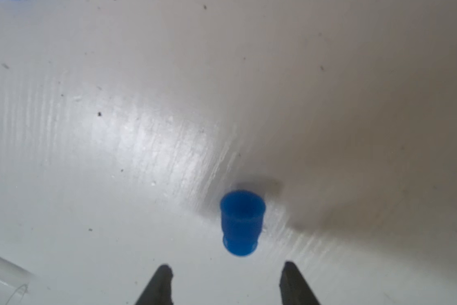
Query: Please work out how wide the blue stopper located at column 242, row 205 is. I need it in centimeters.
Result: Somewhere near 1.6 cm.
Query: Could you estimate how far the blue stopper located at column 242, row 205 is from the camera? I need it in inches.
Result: About 4.2 in.
